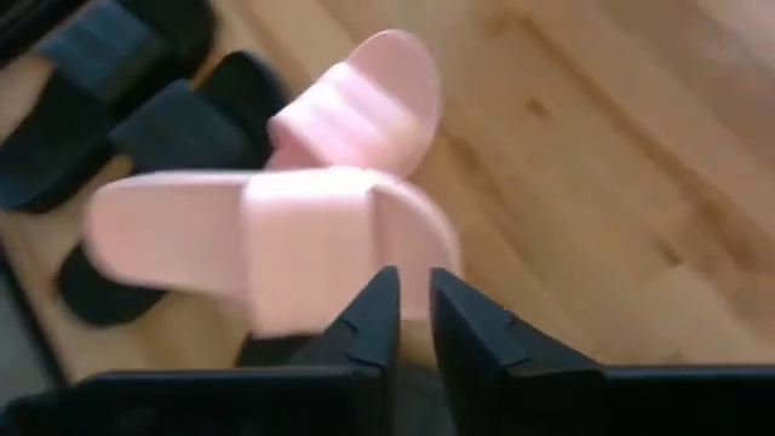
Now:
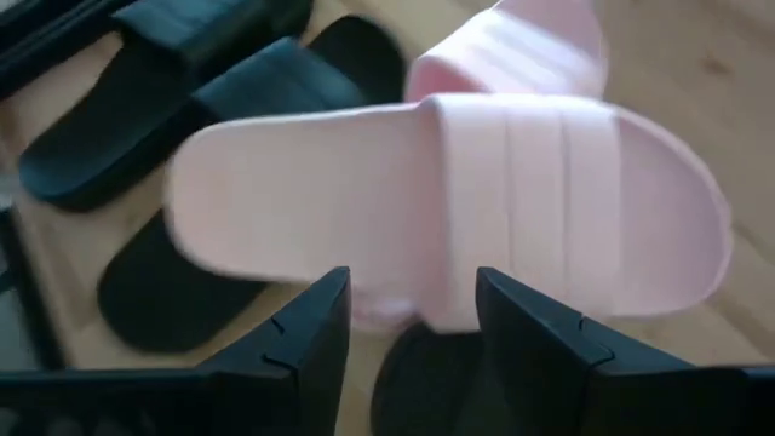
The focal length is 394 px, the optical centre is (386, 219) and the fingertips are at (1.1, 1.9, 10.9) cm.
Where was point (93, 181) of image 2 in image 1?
[45, 194]
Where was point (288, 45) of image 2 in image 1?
[183, 88]
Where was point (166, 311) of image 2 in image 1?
[106, 297]
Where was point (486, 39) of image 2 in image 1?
[328, 97]
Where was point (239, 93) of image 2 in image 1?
[141, 137]
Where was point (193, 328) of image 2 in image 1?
[127, 309]
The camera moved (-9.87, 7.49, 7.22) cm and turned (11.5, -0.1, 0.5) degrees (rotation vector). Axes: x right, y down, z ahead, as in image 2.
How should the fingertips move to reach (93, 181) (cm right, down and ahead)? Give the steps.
Match in image 1: (45, 194)
Lens distortion: small
Corrected for the turn = (45, 194) rotated by (-11.5, 0.1, -0.5) degrees = (44, 276)
Disparity in y = 276 − 181 = 95 px
Pixels from centre = 276 − 219 = 57 px
Depth = (focal length × move down − pixels from centre × move ahead) / disparity = (394 × 7.49 − 57 × 7.22) / 95 = (2951.06 − 411.54) / 95 = 2539.52 / 95 = 26.7 cm
Right of the camera ≈ -20.1 cm
Down from the camera ≈ -2.7 cm
Offset = (right, down, depth) − fingertips = (-20.1, -2.7, 26.7) − (1.1, 1.9, 10.9) = (-21.2, -4.6, 15.8) cm
Between the fingers? no
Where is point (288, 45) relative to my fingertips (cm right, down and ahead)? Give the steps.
Match in image 1: (183, 88)
Lens distortion: small
Corrected for the turn = (183, 88) rotated by (-11.5, 0.1, -0.5) degrees = (192, 173)
Disparity in y = 173 − 45 = 128 px
Pixels from centre = 173 − 219 = -46 px
Depth = (focal length × move down − pixels from centre × move ahead) / disparity = (394 × 7.49 − (-46) × 7.22) / 128 = (2951.06 − (-332.12)) / 128 = 3283.18 / 128 = 25.6 cm
Right of the camera = (x − centre x) × depth / focal length = (288 − 386) × 25.6 / 394 = -6.4 cm
Down from the camera = (y − centre y) × depth / focal length = (45 − 219) × 25.6 / 394 = -11.3 cm
Offset = (right, down, depth) − fingertips = (-6.4, -11.3, 25.6) − (1.1, 1.9, 10.9) = (-7.5, -13.2, 14.7) cm
Between the fingers? no
